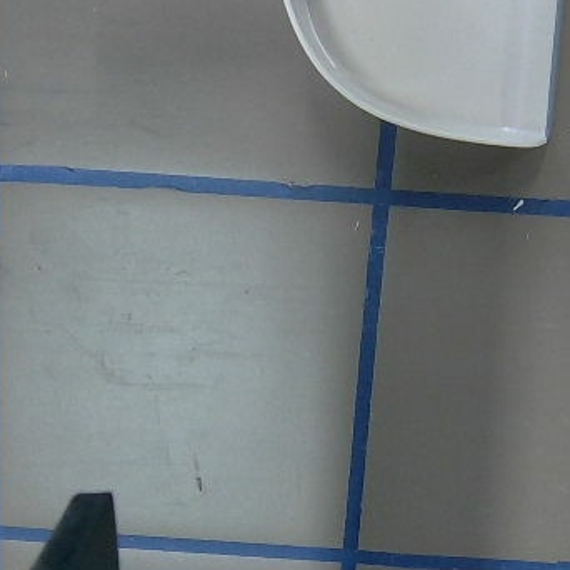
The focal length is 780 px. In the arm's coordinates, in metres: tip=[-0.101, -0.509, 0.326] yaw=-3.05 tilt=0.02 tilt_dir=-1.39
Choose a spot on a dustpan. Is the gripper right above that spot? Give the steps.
Dustpan: at (429, 10)
Where the gripper would land: (325, 275)
Gap right in the picture ≈ 0.060 m
Gap up in the picture ≈ 0.152 m
Picture right, in the arm's axes = (cos(yaw), sin(yaw)) = (cos(-3.05), sin(-3.05)) = (-0.996, -0.091)
Picture up, in the arm's axes = (-sin(yaw), cos(yaw)) = (0.091, -0.996)
Move = gap right * picture right + gap up * picture up = 0.060 * (-0.996, -0.091) + 0.152 * (0.091, -0.996) = (-0.046, -0.157) m
Target = tip + move = (-0.101, -0.509) + (-0.046, -0.157) = (-0.147, -0.666) m
Length of the move = sqrt((-0.046)^2 + (-0.157)^2) = 0.164 m
Lined up (within 0.02 m)? 0.164 >= 0.02, so no
